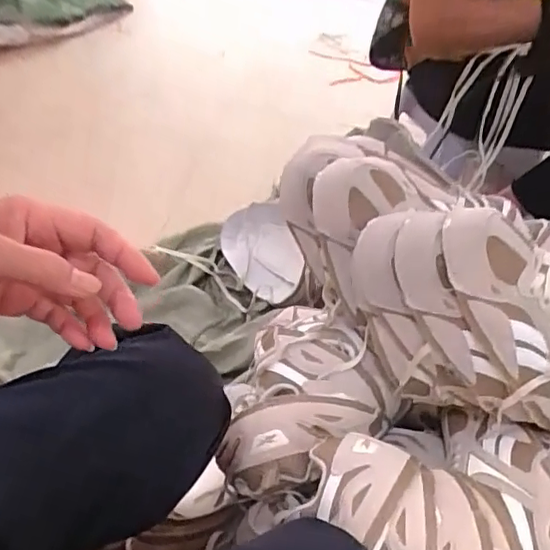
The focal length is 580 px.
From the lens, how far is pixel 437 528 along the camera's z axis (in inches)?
16.53

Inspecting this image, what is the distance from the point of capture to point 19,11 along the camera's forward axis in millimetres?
1366

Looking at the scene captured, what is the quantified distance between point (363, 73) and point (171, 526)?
3.406ft

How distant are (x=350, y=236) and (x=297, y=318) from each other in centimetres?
19.3

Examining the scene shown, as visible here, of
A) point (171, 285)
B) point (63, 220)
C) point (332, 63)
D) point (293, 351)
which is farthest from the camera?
point (332, 63)

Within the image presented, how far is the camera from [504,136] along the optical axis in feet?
3.445

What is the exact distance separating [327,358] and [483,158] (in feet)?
2.088

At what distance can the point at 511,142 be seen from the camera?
1.010 metres

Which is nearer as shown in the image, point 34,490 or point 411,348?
point 34,490

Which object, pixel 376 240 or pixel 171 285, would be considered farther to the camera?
pixel 171 285

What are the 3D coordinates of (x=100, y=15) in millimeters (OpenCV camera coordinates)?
(-402, -585, 1457)

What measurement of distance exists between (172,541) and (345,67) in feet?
3.474

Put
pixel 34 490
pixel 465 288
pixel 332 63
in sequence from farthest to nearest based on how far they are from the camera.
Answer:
pixel 332 63, pixel 465 288, pixel 34 490

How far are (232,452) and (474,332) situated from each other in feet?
0.808

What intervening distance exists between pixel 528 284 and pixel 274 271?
1.727 feet

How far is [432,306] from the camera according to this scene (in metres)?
0.510

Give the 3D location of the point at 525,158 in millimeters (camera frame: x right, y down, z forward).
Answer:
(432, -193, 1037)

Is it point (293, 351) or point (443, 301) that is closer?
point (443, 301)

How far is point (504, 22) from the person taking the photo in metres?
0.966

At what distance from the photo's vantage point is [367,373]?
0.587 m

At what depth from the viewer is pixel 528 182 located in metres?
1.086

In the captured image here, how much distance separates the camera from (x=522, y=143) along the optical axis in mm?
1015

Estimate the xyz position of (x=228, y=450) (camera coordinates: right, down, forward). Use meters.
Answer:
(-0.044, 0.169, 0.539)
